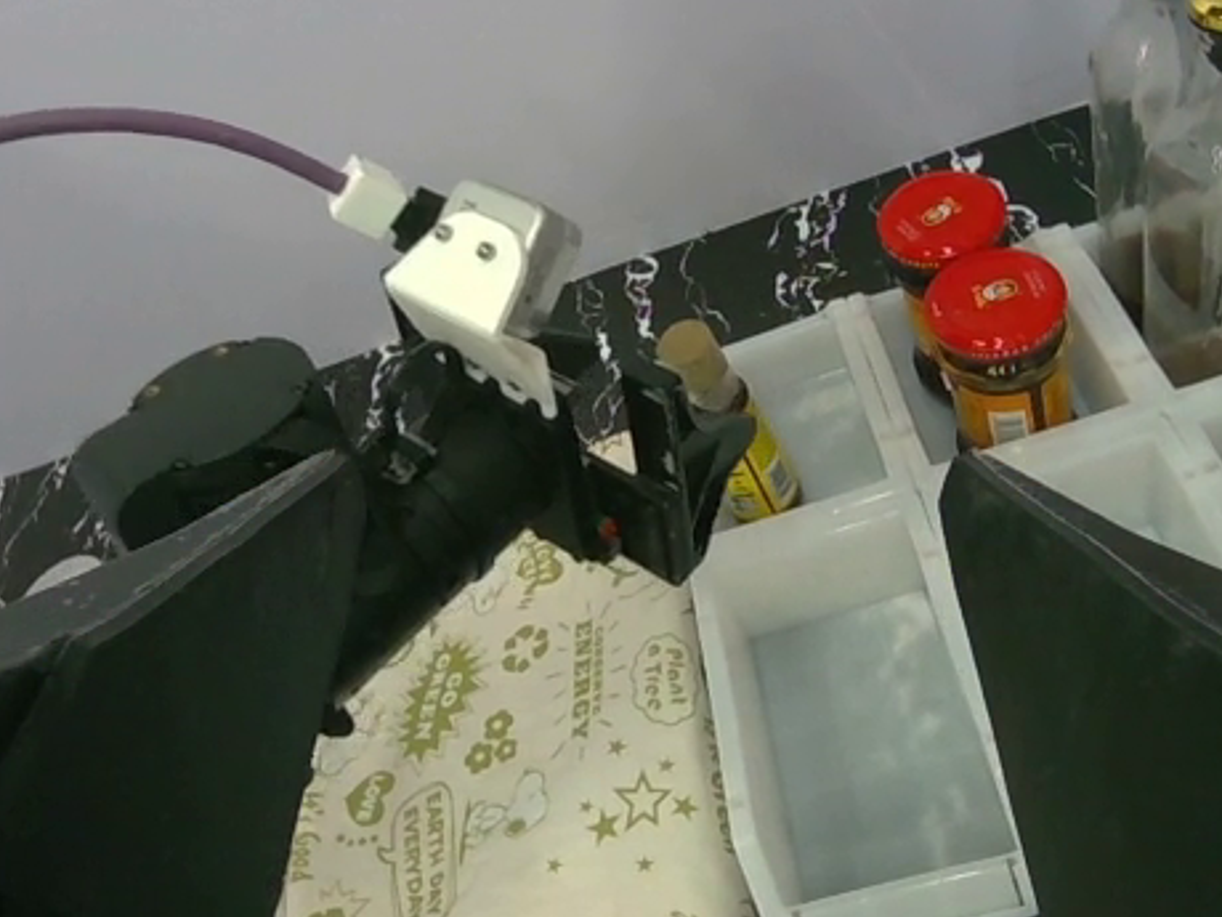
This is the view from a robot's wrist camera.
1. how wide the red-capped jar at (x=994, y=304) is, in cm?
Probably around 5.9 centimeters.
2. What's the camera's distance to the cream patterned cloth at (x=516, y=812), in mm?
Approximately 508 millimeters.
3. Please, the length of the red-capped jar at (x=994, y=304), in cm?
I'd put the red-capped jar at (x=994, y=304) at 9.3 centimeters.
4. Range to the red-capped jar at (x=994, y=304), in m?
Its depth is about 0.492 meters.
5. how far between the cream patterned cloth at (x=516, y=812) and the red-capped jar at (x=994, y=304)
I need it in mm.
About 338 millimeters.
